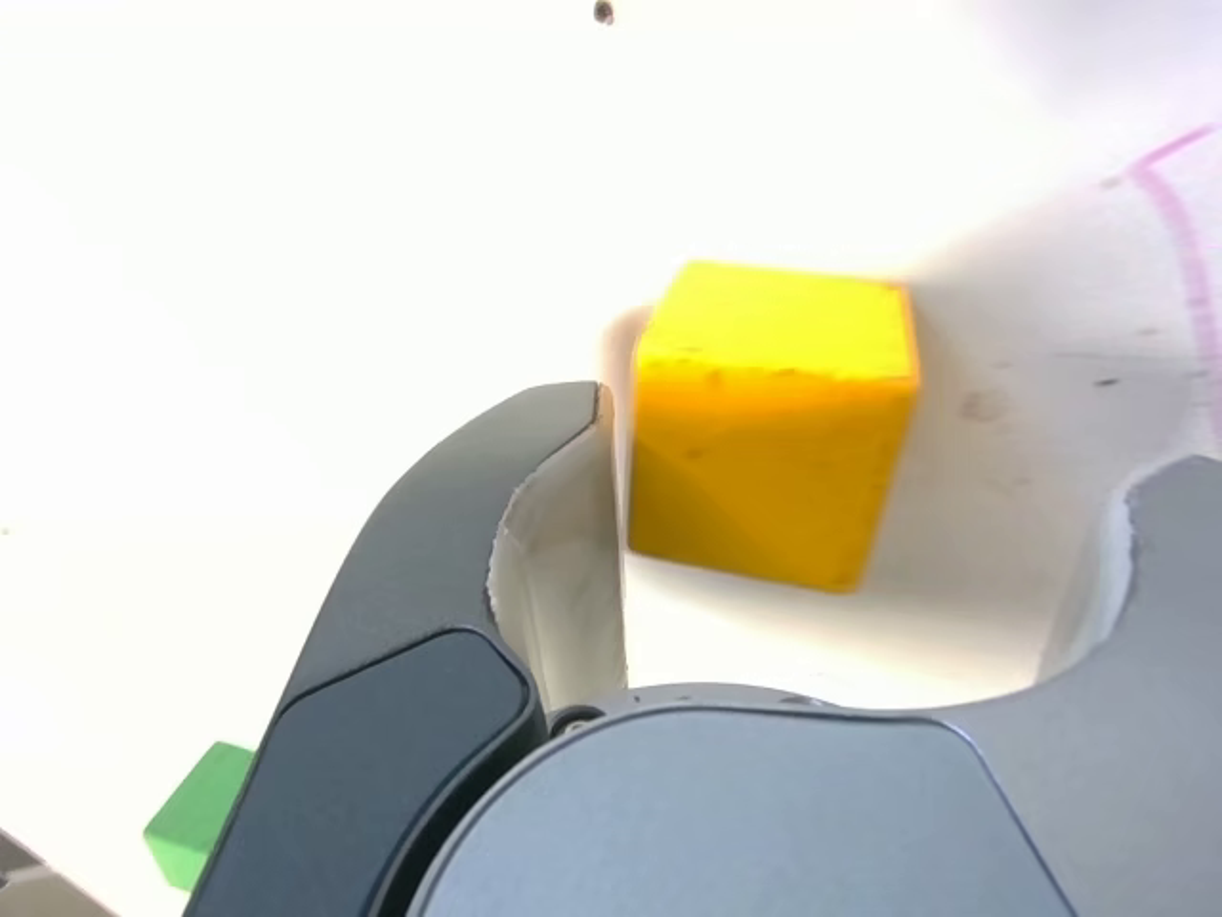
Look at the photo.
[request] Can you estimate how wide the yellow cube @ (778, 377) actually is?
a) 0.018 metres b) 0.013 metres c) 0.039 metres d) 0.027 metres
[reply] c
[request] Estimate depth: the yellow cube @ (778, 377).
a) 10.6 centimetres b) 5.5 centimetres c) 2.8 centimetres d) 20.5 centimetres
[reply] a
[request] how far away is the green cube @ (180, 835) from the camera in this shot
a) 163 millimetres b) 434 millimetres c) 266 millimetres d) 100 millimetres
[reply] c
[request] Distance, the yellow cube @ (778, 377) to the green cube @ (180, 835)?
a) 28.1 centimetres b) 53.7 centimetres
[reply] a
